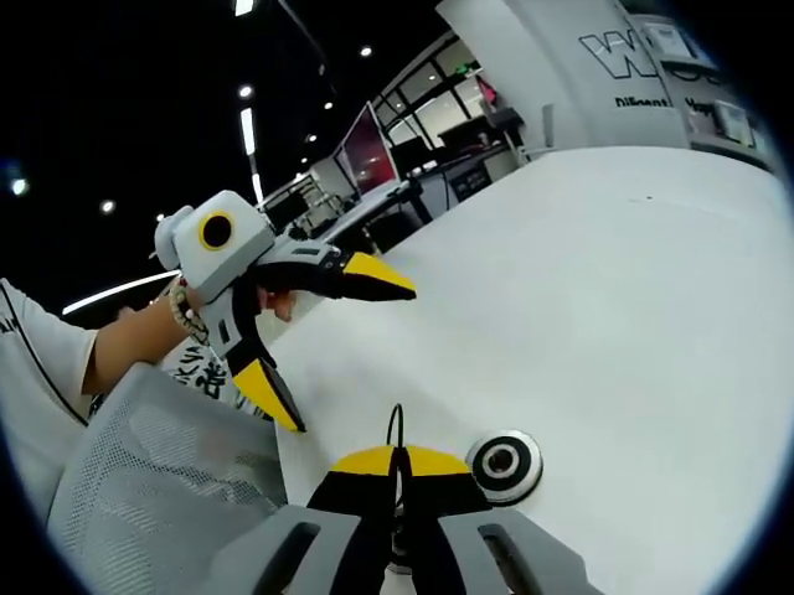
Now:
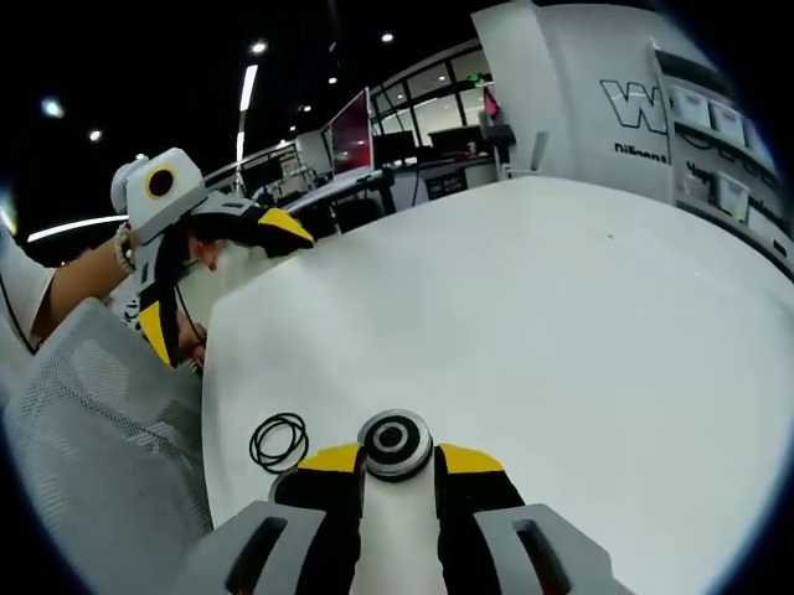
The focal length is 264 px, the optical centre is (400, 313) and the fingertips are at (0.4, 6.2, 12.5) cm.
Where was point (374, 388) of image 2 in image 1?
[470, 402]
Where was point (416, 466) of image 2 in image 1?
[529, 487]
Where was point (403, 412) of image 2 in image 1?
[509, 431]
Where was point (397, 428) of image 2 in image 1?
[506, 450]
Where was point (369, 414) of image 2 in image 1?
[473, 437]
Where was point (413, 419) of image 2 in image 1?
[521, 437]
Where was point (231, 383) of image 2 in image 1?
[325, 415]
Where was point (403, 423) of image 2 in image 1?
[512, 444]
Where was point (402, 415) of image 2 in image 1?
[508, 435]
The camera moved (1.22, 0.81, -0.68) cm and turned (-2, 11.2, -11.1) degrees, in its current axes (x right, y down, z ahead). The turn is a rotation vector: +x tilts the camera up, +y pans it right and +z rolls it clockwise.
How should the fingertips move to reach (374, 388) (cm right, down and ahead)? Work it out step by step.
Match in image 1: (470, 402)
Lens distortion: too large to triangulate
Depth: about 18.9 cm
Right of the camera: about -2.0 cm
Down from the camera: about 5.5 cm
From the fingertips = (right, down, depth) - fingertips = (-2.0, 5.5, 18.9) - (0.4, 6.2, 12.5) = (-2.4, -0.7, 6.4) cm
Is that point where the fingertips would close? no
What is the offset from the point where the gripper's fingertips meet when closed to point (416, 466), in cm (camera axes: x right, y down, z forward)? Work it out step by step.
Match in image 1: (529, 487)
Lens distortion: too large to triangulate
Depth: about 12.1 cm
Right of the camera: about 0.8 cm
Down from the camera: about 8.0 cm
From the fingertips = (right, down, depth) - fingertips = (0.8, 8.0, 12.1) - (0.4, 6.2, 12.5) = (0.4, 1.8, -0.4) cm
Is that point where the fingertips would close? maybe
